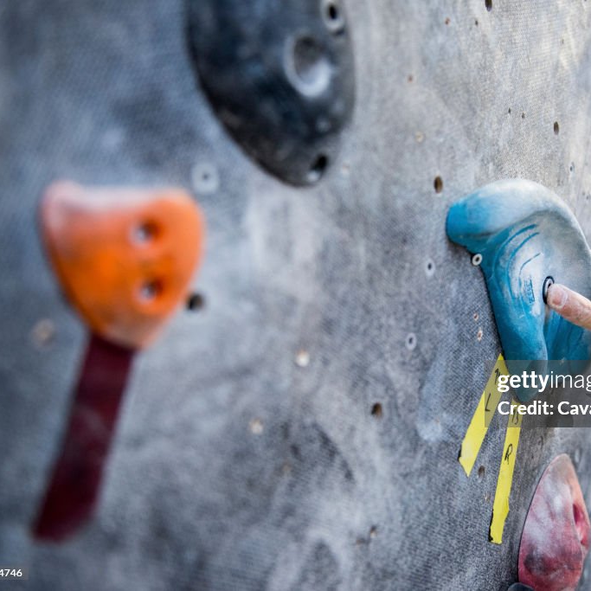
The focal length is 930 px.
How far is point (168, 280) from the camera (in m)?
0.80
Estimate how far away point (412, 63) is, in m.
1.00
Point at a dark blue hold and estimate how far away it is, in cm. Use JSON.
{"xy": [526, 267], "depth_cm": 114.1}
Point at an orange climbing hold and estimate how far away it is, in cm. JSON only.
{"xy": [123, 255], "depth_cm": 78.0}
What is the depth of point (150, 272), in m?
0.79
